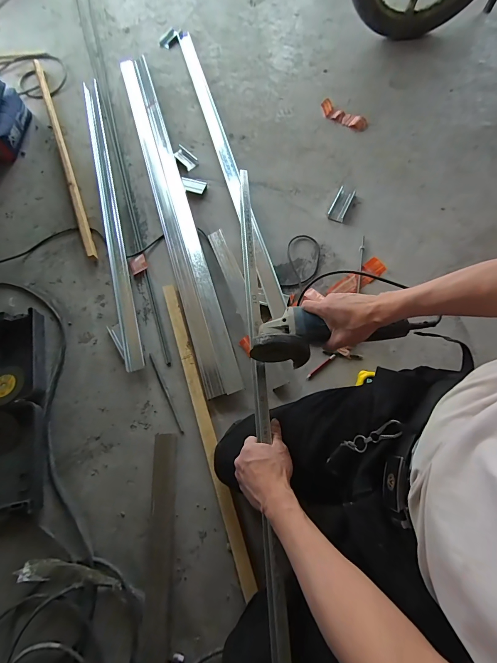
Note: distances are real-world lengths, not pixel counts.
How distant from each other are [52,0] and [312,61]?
1.218 meters

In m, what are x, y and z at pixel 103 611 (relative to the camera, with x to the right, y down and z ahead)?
(-0.290, 0.561, 0.629)

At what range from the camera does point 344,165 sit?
1.028 m

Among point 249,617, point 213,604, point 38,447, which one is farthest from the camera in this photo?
point 38,447

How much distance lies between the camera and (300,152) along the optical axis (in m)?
1.062

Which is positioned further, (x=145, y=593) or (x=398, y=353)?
(x=398, y=353)

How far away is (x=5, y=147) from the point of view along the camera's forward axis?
106.0cm

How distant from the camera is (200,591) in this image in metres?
0.644

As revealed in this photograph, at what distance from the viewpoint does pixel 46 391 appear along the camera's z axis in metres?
0.799

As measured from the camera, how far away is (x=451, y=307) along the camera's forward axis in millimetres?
446

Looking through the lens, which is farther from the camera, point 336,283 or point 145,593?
point 336,283

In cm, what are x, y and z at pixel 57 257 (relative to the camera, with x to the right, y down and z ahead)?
(-58.6, -22.8, 96.3)

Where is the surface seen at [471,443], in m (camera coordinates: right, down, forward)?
(0.229, 0.115, 0.321)

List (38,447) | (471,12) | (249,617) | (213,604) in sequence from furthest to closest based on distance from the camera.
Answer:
(471,12), (38,447), (213,604), (249,617)

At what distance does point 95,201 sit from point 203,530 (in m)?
1.006

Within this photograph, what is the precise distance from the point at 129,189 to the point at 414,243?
0.913m

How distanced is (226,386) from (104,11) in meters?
1.702

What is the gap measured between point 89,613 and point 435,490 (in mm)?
722

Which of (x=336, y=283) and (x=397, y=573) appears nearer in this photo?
(x=397, y=573)

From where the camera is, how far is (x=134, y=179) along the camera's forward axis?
3.443ft

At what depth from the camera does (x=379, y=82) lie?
111.9 centimetres

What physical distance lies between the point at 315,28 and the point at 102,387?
5.267 ft

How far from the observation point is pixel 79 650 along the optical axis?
24.09 inches
